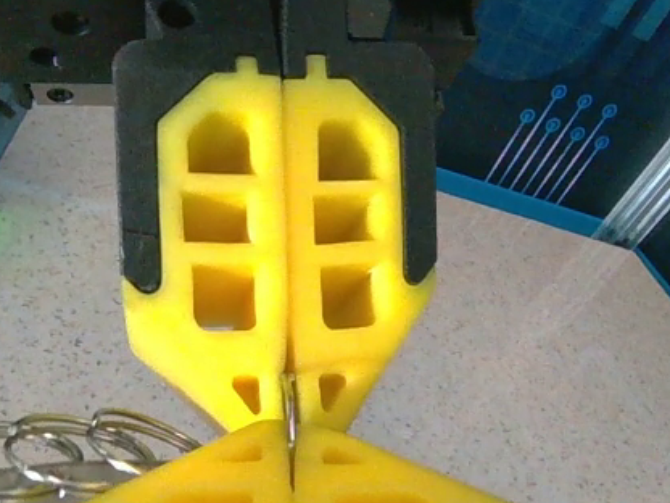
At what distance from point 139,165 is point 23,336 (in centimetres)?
29.6

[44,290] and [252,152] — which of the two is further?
[44,290]

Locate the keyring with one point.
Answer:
(289, 395)

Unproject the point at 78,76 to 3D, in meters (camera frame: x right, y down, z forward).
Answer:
(-0.052, -0.036, 0.123)

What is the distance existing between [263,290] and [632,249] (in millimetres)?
862

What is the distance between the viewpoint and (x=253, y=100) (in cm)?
9.5

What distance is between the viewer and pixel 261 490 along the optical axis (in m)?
0.072

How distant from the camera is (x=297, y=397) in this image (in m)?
0.098

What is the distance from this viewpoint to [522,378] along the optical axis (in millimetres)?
510

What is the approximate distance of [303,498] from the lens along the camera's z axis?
0.229ft

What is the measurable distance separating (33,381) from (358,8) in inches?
11.57

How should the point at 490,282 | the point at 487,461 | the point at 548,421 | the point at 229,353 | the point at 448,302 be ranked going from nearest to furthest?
the point at 229,353 < the point at 487,461 < the point at 548,421 < the point at 448,302 < the point at 490,282

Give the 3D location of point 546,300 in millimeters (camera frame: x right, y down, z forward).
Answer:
(201, 46, 623)

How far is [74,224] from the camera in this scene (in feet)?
1.393

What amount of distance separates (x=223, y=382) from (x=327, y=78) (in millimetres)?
51

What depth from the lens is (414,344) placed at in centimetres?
48.6

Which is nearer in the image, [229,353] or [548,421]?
[229,353]

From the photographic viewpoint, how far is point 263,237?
3.74 inches
